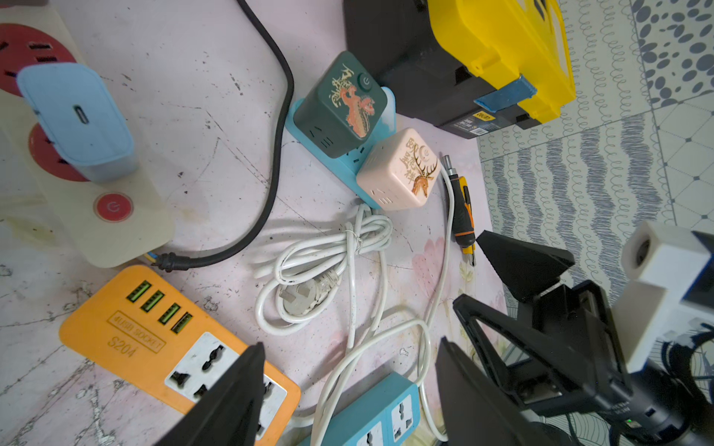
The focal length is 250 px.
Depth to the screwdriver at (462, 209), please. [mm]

428 mm or so.

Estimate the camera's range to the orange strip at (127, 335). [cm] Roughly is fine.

It's about 15 cm away.

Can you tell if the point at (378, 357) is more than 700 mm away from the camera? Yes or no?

no

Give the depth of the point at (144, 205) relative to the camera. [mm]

160 mm.

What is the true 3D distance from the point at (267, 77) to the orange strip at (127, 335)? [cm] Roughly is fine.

Best guess: 23 cm.

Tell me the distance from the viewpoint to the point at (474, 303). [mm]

The depth is 186 mm.

